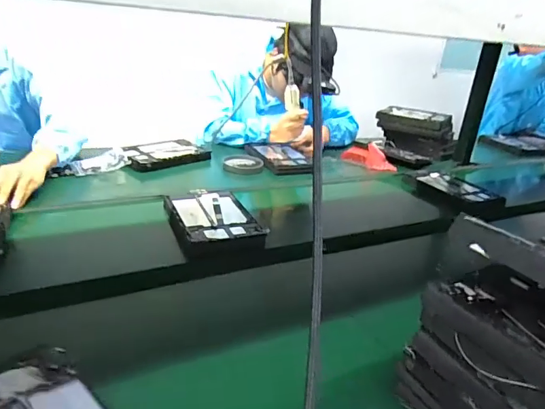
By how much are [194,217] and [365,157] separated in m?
0.685

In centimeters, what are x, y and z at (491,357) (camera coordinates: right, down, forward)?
(21.3, 14.9, 42.1)

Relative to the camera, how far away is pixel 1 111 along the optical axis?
1.164 metres

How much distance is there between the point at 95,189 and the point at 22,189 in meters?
0.199

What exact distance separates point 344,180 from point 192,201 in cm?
59.1

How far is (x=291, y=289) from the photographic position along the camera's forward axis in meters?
0.717

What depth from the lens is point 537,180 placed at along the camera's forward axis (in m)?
2.033

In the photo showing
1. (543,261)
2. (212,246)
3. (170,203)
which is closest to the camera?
(543,261)

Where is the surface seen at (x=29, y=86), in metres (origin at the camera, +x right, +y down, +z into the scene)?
(-0.646, -0.314, 1.152)

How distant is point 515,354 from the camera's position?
1.329ft

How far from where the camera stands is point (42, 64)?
1162mm

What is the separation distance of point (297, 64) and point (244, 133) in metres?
0.263

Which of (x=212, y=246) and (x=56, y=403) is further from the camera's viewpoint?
(x=212, y=246)

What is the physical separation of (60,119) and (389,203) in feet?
3.146

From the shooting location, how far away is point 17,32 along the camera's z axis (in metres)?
1.102

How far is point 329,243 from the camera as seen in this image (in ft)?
2.886

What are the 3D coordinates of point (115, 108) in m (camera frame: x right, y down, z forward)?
(-0.478, -0.292, 1.317)

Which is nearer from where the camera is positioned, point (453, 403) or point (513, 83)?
point (453, 403)

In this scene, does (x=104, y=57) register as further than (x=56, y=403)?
Yes

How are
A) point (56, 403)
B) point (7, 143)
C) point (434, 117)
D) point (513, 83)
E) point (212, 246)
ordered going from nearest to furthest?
point (56, 403) < point (212, 246) < point (7, 143) < point (434, 117) < point (513, 83)

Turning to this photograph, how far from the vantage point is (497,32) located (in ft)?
1.345

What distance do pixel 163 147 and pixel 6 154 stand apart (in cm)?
43.9

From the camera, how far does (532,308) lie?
0.459m
